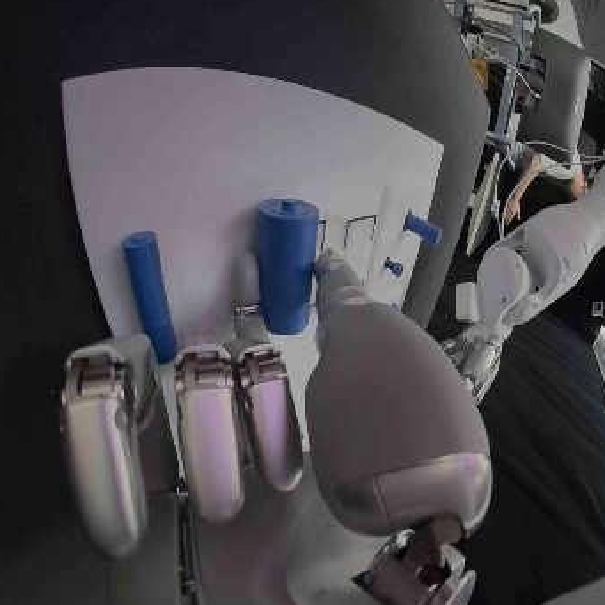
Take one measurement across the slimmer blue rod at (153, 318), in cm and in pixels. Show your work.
Physical size: about 5.1 cm
Edges: (137, 232), (163, 365)
Size in pixels = sqrt((163 - 137)^2 + (365 - 232)^2) = 136 px
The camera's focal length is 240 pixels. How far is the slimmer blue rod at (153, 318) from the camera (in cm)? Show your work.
Distance from the camera = focal length * physical size / size in pixels = 240 * 5.1 / 136 = 9.0 cm
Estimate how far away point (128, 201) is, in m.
0.08
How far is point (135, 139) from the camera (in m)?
0.07
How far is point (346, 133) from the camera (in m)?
0.15
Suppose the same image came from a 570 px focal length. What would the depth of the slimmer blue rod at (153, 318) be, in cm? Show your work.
Distance from the camera = focal length * physical size / size in pixels = 570 * 5.1 / 136 = 21.4 cm
